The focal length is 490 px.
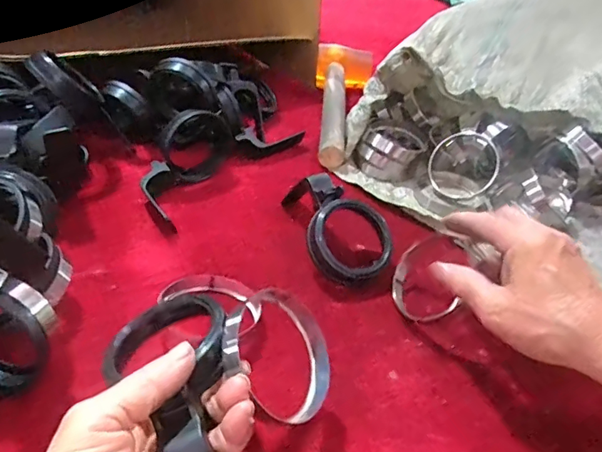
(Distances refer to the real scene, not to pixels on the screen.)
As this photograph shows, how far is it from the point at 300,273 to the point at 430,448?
0.534 feet

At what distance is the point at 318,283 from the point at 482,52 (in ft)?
1.714

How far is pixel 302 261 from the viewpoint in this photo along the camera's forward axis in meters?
0.410

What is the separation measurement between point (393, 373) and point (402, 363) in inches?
0.43

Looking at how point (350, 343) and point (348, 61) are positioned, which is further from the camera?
point (348, 61)

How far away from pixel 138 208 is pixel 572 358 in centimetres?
36.7

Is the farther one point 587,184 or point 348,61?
point 348,61

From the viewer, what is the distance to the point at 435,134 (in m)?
0.586

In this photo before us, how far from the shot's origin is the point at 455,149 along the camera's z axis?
55.1 cm

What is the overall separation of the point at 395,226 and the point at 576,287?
0.209 m

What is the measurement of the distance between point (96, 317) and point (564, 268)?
0.310 m

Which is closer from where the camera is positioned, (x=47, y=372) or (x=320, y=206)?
(x=47, y=372)

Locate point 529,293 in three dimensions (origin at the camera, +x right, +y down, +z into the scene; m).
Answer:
(0.130, 0.038, 0.279)

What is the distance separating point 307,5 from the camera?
2.133ft

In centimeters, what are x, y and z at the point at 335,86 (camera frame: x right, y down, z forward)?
(4.7, -19.1, 66.7)

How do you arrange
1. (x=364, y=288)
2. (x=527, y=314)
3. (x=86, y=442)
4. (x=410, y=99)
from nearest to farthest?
(x=86, y=442) → (x=527, y=314) → (x=364, y=288) → (x=410, y=99)

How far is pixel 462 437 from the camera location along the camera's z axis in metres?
0.303

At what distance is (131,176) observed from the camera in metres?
0.495

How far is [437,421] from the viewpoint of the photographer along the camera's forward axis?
0.309 m

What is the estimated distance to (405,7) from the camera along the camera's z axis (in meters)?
1.442

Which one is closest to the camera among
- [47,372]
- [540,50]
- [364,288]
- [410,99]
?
[47,372]

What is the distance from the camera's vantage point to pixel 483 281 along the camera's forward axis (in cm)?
30.8

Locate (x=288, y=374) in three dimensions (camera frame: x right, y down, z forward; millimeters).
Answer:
(-9, 100, 327)
